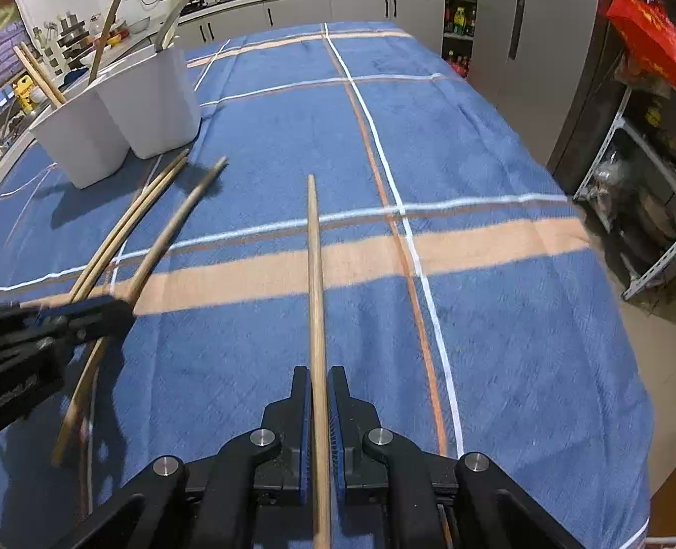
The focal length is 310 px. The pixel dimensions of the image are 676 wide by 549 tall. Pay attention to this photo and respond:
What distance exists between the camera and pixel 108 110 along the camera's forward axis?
0.567 ft

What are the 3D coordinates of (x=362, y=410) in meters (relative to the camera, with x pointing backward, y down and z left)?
(-0.093, 0.043, -0.008)

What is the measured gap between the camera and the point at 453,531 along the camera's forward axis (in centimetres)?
5.4

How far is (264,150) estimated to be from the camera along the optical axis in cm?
21.7

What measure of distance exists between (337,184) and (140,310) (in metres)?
0.141

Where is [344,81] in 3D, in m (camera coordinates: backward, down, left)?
(-0.279, -0.201, -0.010)

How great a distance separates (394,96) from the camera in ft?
0.841

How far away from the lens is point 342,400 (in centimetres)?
9.7

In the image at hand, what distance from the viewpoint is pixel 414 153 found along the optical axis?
20.6cm

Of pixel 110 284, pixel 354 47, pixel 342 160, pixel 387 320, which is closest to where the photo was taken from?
pixel 387 320

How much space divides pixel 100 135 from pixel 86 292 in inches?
5.72

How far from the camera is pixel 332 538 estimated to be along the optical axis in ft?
0.292

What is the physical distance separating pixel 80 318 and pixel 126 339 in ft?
0.113

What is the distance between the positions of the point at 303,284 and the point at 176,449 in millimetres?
101

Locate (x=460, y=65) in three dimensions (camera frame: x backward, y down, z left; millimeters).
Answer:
(-1805, -1570, -934)

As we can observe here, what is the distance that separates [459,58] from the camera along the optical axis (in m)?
1.793

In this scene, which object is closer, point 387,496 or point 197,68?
point 387,496

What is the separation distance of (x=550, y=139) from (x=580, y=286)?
1.360 m

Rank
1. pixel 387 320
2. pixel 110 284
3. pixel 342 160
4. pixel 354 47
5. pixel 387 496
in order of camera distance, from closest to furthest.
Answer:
pixel 387 496, pixel 387 320, pixel 110 284, pixel 342 160, pixel 354 47

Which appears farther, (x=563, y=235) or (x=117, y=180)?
(x=117, y=180)

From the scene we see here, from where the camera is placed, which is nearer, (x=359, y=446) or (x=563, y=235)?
(x=359, y=446)

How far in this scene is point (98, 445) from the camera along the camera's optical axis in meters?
0.107

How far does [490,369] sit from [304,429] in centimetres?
9.0
